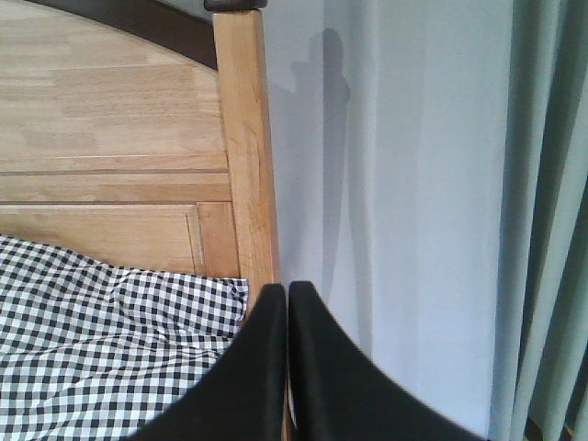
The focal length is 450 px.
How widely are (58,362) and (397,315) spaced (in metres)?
0.55

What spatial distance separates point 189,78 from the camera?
26.77 inches

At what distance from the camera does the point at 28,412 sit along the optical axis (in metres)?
0.60

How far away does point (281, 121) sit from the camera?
2.670 feet

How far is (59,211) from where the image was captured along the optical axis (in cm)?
79.0

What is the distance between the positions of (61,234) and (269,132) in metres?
0.41

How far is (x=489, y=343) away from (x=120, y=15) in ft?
2.70

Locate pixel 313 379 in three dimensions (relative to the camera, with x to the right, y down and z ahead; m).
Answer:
(0.005, 0.029, 0.075)

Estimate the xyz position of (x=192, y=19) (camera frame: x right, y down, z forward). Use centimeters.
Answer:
(-13.2, -25.9, 65.4)

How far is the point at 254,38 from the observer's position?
632 millimetres

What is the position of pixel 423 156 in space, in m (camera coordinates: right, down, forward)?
(0.236, -0.076, 0.781)

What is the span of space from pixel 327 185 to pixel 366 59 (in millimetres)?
237

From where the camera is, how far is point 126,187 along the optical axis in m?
0.76

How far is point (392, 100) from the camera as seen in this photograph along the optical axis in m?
0.73

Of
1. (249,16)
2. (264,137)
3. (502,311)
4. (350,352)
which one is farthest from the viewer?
(502,311)

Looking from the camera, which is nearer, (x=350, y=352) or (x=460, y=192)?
(x=350, y=352)

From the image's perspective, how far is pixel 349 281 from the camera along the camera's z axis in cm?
85.3

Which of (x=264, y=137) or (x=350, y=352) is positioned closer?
(x=350, y=352)

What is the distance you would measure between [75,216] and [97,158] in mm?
119

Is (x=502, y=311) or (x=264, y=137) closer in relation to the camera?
(x=264, y=137)

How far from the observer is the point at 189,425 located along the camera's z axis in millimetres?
61

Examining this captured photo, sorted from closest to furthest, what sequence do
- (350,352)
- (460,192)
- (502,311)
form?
(350,352) → (460,192) → (502,311)

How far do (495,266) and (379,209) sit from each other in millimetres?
232
